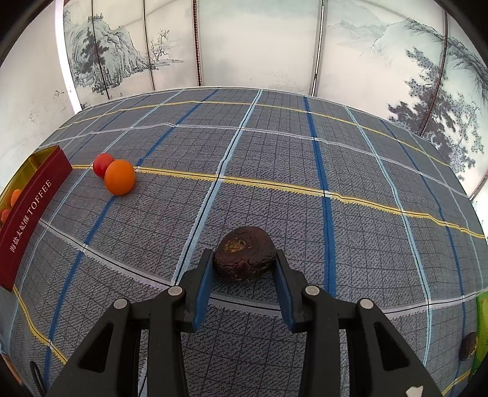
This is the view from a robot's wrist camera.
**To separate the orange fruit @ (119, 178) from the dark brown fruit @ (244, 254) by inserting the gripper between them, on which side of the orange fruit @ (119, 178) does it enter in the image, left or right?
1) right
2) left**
1

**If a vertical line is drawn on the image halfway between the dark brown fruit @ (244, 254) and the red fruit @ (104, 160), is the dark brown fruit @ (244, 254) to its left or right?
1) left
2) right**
2

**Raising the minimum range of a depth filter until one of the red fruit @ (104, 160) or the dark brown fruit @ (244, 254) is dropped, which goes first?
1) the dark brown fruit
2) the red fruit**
1

